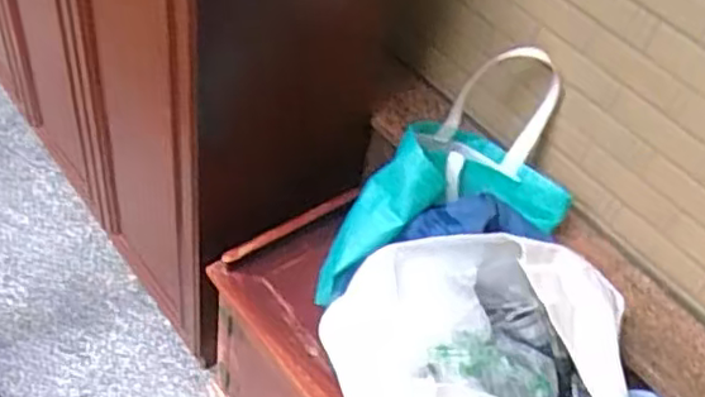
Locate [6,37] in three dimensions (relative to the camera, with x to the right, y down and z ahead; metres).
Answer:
(-0.755, -0.351, 1.653)

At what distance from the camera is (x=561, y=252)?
970 mm

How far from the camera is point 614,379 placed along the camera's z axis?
84.7 centimetres

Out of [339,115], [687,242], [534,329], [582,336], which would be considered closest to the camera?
[582,336]

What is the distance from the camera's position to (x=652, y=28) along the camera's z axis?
103.6 cm

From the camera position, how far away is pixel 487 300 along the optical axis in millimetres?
1005

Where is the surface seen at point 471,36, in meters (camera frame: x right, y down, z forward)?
(0.176, -0.246, 1.255)

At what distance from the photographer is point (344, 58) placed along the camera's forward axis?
1.341 m

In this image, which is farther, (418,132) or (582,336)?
(418,132)

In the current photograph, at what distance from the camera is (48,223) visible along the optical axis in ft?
5.789

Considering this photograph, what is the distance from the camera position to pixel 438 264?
963 millimetres

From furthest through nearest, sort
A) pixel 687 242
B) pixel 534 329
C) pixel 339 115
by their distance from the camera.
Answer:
pixel 339 115, pixel 687 242, pixel 534 329

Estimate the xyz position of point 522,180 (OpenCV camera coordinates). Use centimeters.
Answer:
(24.9, -2.4, 121.9)

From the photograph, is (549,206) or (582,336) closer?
(582,336)

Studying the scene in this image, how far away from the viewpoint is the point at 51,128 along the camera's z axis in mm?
1733

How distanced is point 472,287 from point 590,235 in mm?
337

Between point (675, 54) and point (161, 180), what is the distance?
0.903 metres

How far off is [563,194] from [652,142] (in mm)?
144

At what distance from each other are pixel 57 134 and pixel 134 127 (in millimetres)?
416

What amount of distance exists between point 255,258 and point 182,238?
1.200ft

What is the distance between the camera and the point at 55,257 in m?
1.714

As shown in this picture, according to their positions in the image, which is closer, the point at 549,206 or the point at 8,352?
the point at 549,206

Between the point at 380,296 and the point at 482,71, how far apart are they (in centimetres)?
41.4
